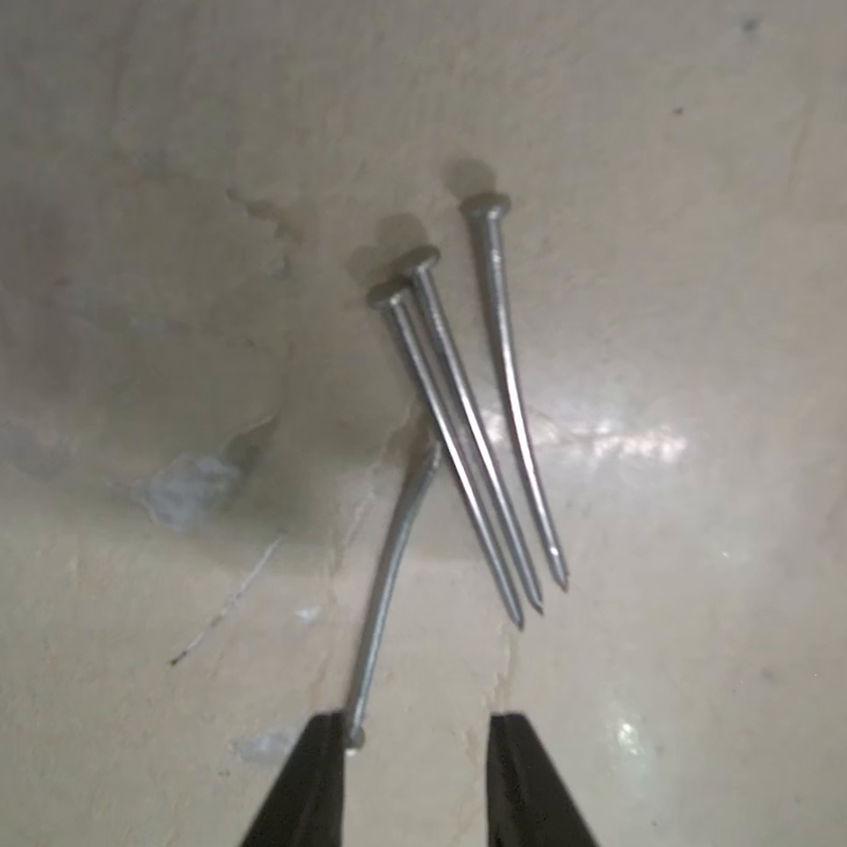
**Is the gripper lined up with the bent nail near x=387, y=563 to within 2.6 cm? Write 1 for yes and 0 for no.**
1

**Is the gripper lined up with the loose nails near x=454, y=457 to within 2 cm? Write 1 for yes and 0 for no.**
0

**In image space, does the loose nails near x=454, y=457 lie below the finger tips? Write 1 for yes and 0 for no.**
0

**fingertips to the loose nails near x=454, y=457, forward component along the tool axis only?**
Approximately 3 cm

